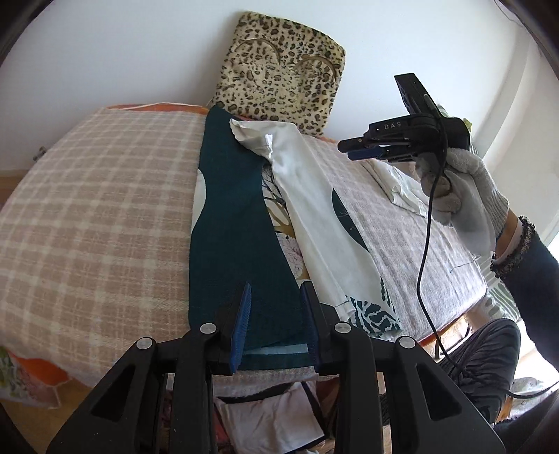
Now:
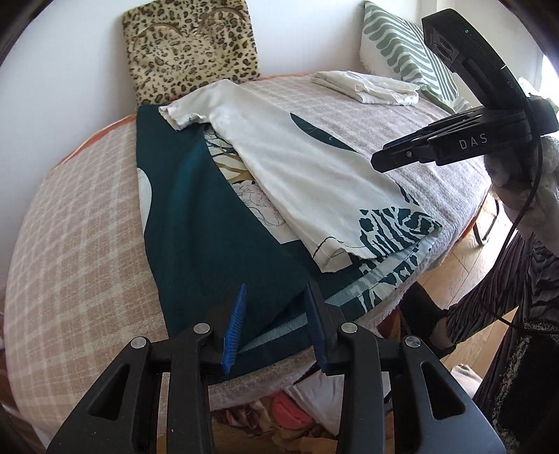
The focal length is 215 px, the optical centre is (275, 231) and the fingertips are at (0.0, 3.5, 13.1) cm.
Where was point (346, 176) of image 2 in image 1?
[351, 264]
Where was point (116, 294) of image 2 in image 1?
[148, 266]
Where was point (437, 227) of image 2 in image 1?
[394, 329]
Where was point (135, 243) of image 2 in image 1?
[179, 235]
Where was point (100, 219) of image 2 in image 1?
[150, 193]
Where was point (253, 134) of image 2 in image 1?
[300, 194]
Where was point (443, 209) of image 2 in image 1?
[413, 316]
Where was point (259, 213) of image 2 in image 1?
[288, 258]
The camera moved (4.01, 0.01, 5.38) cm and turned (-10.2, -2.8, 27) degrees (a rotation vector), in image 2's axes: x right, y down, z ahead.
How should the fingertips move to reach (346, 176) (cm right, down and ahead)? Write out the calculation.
In image 1: (351, 264)
Lens distortion: too large to triangulate
Depth ≈ 20.8 cm
Right of the camera ≈ 7.3 cm
Down from the camera ≈ -5.7 cm
From the fingertips = (right, down, depth) - fingertips = (7.3, -5.7, 20.8) - (0.0, 3.5, 13.1) = (7.3, -9.2, 7.7) cm
Would closing now pinch that exact spot? no
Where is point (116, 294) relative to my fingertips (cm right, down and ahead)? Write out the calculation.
In image 1: (148, 266)
Lens distortion: too large to triangulate
Depth ≈ 13.6 cm
Right of the camera ≈ -13.2 cm
Down from the camera ≈ 5.2 cm
From the fingertips = (right, down, depth) - fingertips = (-13.2, 5.2, 13.6) - (0.0, 3.5, 13.1) = (-13.2, 1.7, 0.5) cm
Would closing now pinch that exact spot? no
